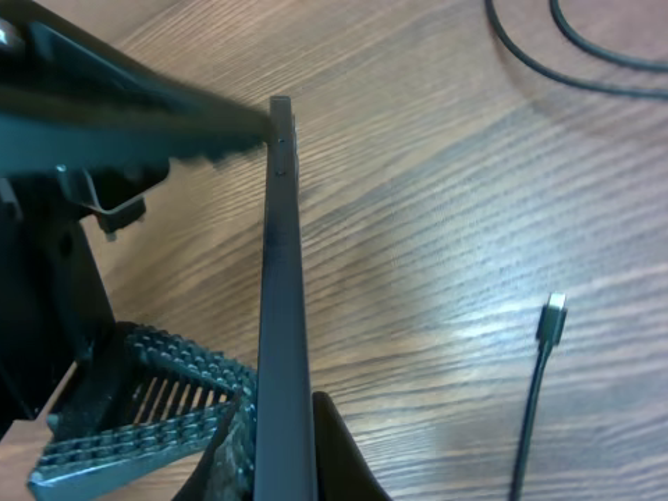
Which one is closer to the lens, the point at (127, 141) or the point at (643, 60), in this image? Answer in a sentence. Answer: From the camera's viewpoint, the closer of the point at (127, 141) and the point at (643, 60) is the point at (127, 141).
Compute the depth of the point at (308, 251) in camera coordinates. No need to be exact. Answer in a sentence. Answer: The camera sees the point at (308, 251) at a depth of 33 cm.
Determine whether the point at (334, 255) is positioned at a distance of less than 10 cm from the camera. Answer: No.
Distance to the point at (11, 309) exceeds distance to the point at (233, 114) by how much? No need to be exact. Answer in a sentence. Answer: The depth of the point at (11, 309) exceeds that of the point at (233, 114) by 3 cm.
